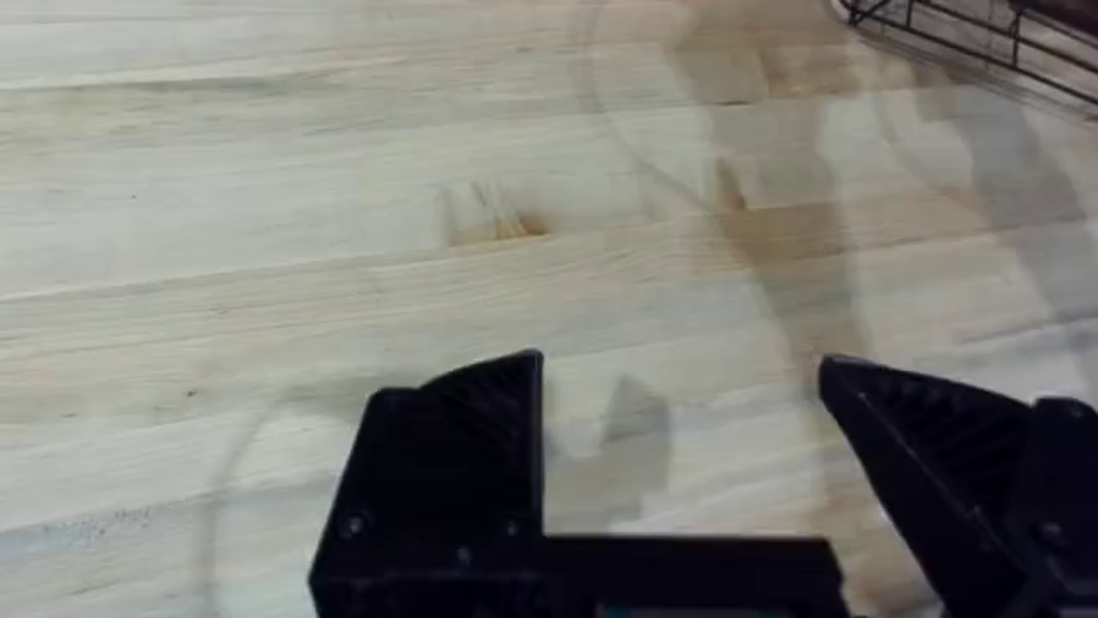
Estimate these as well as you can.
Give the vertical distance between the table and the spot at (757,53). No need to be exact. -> Its height is 0.00m.
